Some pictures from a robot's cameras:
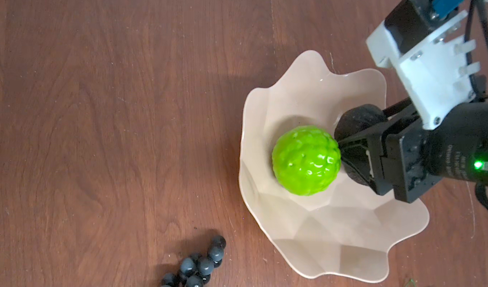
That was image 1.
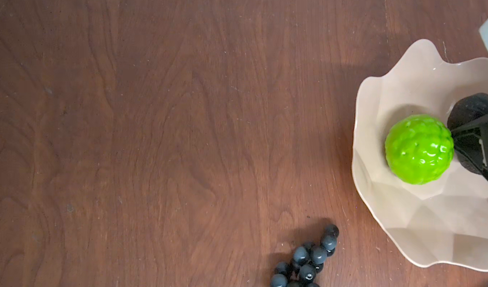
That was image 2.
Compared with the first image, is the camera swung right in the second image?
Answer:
no
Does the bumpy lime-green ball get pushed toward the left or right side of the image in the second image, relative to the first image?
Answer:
right
